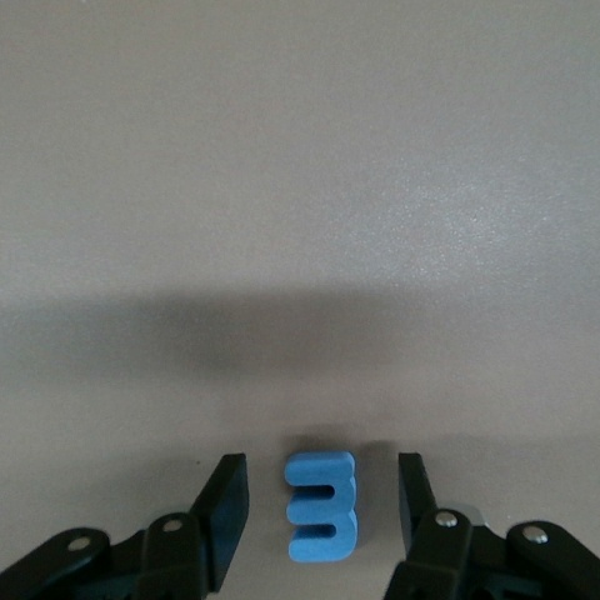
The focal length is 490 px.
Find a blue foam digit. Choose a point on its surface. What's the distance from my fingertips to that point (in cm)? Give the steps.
Where the fingertips would meet: at (320, 478), depth ≈ 16.4 cm
Blue foam digit: at (320, 509), depth ≈ 16.5 cm
Ahead = object depth - fingertip depth = 16.5 - 16.4 = 0.1 cm
Right of the fingertips ≈ 0.0 cm
Down from the fingertips ≈ 1.1 cm
Total distance = sqrt(ahead^2 + right^2 + down^2) = sqrt(0.1^2 + 0.0^2 + 1.1^2) = 1.1 cm
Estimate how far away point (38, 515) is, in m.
0.171
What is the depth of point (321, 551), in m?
0.166
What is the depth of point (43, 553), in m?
0.103
